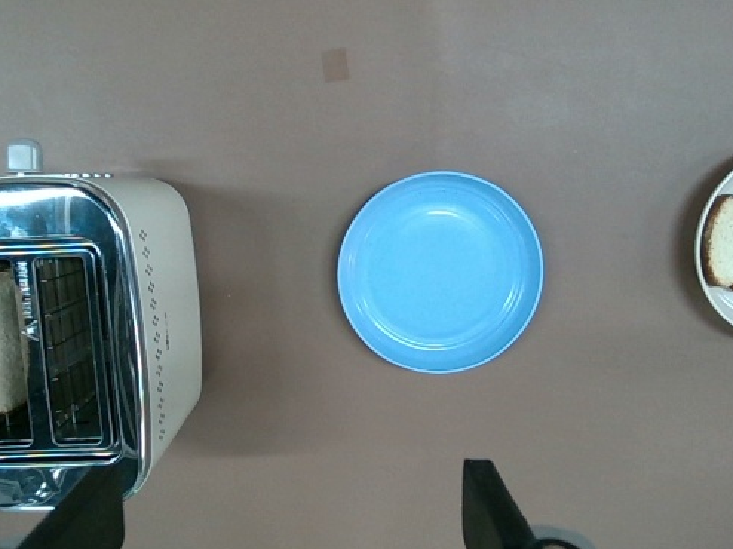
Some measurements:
<question>Give the pixel coordinates of the blue plate. Write 'n/a' for anything that's not in the picture.</question>
<answer>[441, 272]</answer>
<question>Give a pixel on the toaster, and its distance along the optical axis in meters. Write 'n/a' for anything that's not in the picture.</question>
<answer>[61, 339], 0.415m</answer>
<question>Depth to the spot at [597, 349], please. Reply in plain English.</question>
<answer>The depth at the spot at [597, 349] is 0.609m.</answer>
